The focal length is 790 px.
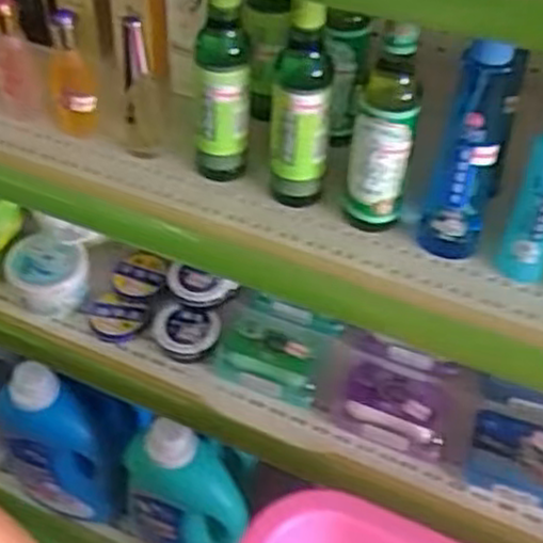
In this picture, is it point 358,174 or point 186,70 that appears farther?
point 186,70

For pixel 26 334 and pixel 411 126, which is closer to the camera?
pixel 411 126

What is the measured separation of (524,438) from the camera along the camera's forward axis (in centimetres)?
84.0

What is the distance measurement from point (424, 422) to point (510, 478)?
9.4 centimetres

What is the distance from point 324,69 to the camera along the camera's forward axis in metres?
0.624

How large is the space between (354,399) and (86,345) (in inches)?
12.88

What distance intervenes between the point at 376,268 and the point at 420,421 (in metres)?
0.247

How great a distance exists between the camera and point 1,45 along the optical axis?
0.741 metres

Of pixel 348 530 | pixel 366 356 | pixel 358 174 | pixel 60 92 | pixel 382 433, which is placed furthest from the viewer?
pixel 366 356

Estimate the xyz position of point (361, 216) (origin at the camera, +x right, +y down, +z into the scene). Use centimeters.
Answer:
(7.6, -4.8, 68.2)

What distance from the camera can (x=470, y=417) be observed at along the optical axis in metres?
0.866

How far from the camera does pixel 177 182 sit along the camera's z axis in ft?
2.408

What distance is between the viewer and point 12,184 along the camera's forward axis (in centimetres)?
75.0

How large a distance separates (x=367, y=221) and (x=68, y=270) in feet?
1.460

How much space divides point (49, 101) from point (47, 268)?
10.31 inches

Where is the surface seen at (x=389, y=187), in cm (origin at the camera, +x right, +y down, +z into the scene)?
(9.7, -7.0, 65.3)

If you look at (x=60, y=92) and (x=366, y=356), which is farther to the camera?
(x=366, y=356)

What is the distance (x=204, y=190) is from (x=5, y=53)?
242mm

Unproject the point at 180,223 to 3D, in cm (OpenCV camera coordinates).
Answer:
(-8.1, -4.3, 69.8)

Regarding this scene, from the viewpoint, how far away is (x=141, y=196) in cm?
71.0

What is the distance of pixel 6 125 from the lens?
31.12 inches

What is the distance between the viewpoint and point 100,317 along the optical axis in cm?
97.6

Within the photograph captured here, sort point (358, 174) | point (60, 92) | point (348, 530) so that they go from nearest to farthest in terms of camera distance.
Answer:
point (348, 530), point (358, 174), point (60, 92)
